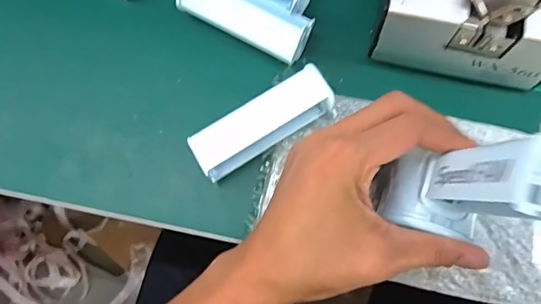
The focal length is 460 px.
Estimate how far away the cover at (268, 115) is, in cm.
32.6
